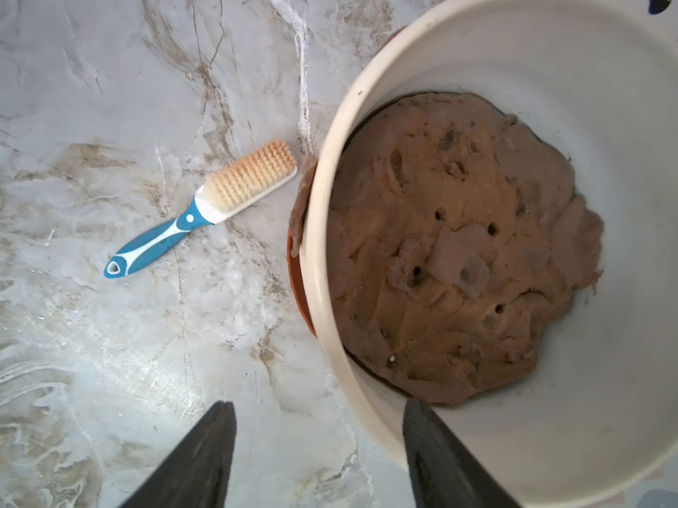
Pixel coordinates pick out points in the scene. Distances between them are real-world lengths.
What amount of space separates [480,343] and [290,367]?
0.554 ft

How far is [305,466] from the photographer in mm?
278

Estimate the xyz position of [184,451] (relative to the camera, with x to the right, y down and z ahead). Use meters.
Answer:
(-0.038, 0.045, 0.068)

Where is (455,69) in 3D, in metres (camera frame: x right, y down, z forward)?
(0.063, -0.095, 0.161)

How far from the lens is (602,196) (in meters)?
0.188

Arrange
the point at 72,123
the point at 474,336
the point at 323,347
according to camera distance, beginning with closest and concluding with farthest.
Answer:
the point at 323,347 → the point at 474,336 → the point at 72,123

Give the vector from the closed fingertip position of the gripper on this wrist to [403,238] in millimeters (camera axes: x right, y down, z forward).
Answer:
(43, -58, 75)

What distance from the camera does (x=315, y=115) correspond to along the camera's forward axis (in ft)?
0.897

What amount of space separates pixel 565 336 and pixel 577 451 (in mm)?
73

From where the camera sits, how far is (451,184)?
173 mm

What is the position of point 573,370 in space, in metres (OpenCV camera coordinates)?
(0.140, 0.066, 0.182)

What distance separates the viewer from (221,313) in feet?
0.857

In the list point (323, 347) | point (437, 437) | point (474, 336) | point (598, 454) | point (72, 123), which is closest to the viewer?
point (437, 437)

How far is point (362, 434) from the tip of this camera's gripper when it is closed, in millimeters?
227

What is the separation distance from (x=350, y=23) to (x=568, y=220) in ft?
0.814

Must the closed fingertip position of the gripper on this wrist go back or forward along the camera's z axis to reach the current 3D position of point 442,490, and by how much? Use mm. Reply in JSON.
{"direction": "back", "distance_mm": 23}

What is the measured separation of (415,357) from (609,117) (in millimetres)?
165

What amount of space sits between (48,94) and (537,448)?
16.72 inches

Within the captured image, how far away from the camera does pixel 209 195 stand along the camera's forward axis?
0.228 meters

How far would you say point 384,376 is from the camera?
0.611 ft

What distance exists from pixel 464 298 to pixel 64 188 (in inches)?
13.19

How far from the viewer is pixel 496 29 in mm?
134

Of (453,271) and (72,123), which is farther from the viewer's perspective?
(72,123)

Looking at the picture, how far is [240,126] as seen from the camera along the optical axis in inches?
10.29

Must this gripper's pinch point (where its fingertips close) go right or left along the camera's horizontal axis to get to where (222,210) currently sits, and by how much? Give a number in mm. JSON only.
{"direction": "left", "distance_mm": 95}

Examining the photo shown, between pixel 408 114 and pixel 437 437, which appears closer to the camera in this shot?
pixel 437 437

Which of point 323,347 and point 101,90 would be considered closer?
point 323,347
